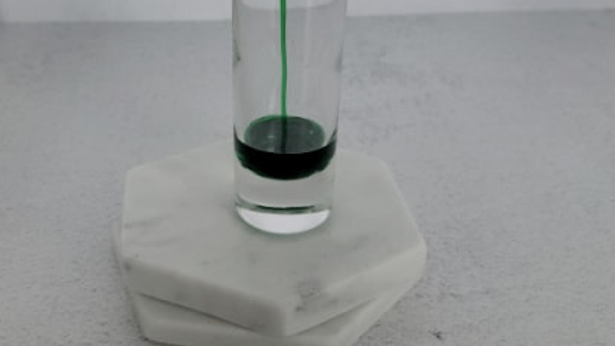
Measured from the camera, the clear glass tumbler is 39 cm away.
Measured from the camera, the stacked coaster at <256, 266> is 38 cm away.
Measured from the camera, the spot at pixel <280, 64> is 39 cm away.
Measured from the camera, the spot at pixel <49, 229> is 43 cm away.
